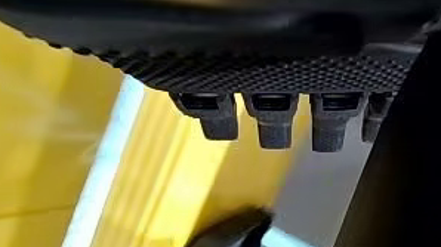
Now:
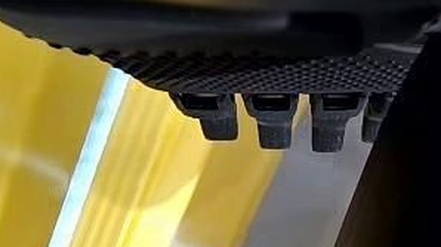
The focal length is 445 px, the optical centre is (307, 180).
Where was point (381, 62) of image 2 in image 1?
on the gripper
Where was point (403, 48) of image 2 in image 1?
on the gripper
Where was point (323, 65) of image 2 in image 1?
on the gripper
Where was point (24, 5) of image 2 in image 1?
on the gripper
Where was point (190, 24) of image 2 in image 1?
on the gripper
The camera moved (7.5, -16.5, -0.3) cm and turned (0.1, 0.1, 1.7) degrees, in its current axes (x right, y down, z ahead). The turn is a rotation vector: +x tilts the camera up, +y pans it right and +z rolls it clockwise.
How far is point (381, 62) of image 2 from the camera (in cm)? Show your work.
Same point in image 1: it moves with the camera, so can't triangulate
Depth ≈ 8.0 cm
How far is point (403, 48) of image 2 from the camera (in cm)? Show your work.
Same point in image 1: it moves with the camera, so can't triangulate
Depth ≈ 6.9 cm
